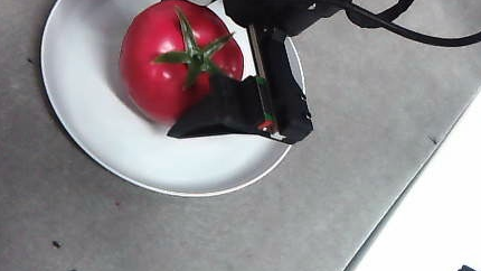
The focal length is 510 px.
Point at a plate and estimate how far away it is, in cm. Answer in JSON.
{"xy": [90, 19], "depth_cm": 35.6}
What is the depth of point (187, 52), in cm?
31.4
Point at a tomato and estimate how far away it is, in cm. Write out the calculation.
Position in the image: (177, 41)
Edge pixels: (127, 86), (224, 24)
Size in the image = √((224 - 127)² + (86 - 24)²) = 115 px
Physical size ≈ 7.5 cm
Distance = focal length × physical size / size in the image = 510 × 7.5 / 115 = 33.3 cm
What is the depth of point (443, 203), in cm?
43.9
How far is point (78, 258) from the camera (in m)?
0.310
